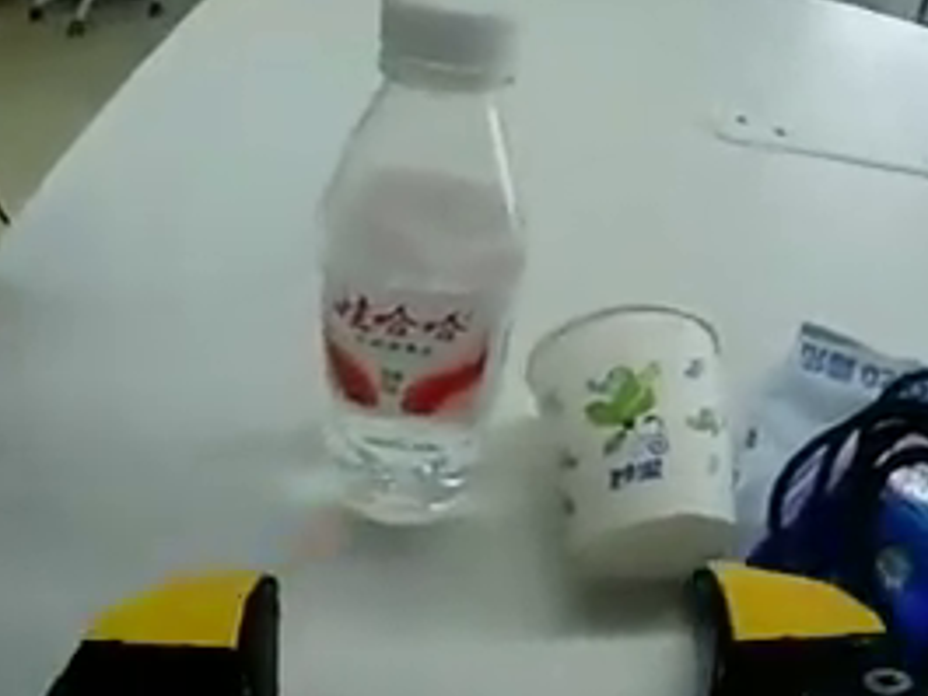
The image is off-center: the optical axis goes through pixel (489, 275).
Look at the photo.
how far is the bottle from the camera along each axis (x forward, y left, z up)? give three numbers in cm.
(16.9, 1.5, 0.9)
